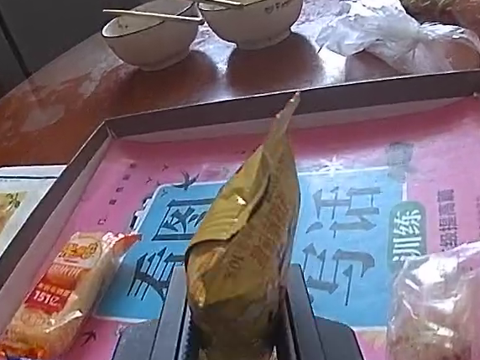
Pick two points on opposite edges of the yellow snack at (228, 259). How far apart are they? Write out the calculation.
Physical size: about 2.0 cm
Endpoints: (186, 253), (285, 268)
Apparent size = sqrt((285 - 186)^2 + (268 - 253)^2) = 100 px
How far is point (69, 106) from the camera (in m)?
0.577
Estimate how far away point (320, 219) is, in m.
0.284
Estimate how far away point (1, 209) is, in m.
0.422
